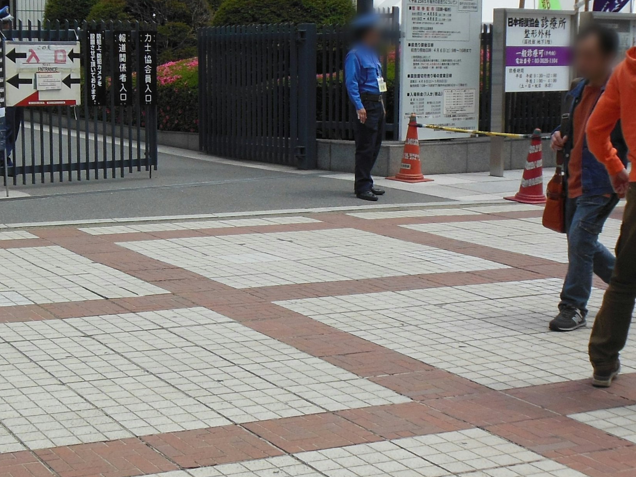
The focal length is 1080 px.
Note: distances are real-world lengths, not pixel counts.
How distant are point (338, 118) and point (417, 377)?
960 centimetres

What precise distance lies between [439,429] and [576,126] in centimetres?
250

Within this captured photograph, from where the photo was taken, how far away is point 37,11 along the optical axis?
24371 mm

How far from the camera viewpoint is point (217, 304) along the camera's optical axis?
7.26 m

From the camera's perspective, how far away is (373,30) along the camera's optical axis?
12915mm

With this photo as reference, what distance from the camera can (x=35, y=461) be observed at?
14.5 feet

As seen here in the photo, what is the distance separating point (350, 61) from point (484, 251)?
3.75 meters

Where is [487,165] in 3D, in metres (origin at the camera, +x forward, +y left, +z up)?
(15.68, -2.38, 1.05)

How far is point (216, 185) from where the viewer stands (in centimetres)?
1327

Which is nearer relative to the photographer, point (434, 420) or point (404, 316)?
point (434, 420)

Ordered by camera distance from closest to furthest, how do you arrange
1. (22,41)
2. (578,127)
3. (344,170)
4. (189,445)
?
1. (189,445)
2. (578,127)
3. (22,41)
4. (344,170)

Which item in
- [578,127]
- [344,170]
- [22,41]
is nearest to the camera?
[578,127]

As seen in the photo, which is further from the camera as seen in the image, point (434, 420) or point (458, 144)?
point (458, 144)

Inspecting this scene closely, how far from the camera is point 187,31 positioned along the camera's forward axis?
21.3 metres

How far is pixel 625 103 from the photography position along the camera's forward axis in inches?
216

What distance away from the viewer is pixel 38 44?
12.2m

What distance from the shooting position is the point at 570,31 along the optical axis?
16.5 meters

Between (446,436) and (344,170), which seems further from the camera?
(344,170)

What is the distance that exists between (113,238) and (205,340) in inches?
138

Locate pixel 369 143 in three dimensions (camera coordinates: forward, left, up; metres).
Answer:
(12.37, -0.58, 1.08)

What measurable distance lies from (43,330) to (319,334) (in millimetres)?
1662

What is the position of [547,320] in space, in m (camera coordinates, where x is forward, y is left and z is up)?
(7.24, -1.47, -0.52)

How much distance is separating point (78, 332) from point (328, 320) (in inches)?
62.2
